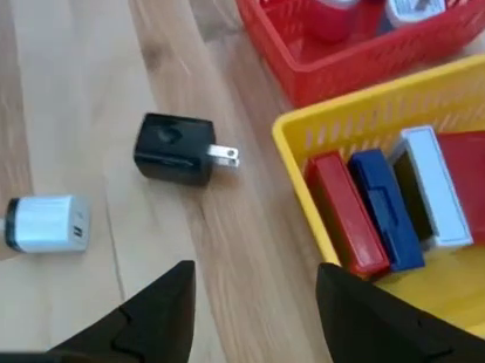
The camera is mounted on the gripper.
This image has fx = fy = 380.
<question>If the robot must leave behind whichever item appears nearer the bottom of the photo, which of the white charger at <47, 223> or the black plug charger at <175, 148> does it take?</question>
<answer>the black plug charger</answer>
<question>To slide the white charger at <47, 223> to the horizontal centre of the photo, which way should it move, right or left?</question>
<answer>right</answer>
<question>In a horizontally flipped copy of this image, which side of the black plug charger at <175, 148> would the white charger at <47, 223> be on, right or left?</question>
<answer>right</answer>
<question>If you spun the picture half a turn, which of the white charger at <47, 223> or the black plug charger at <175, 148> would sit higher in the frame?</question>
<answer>the white charger</answer>
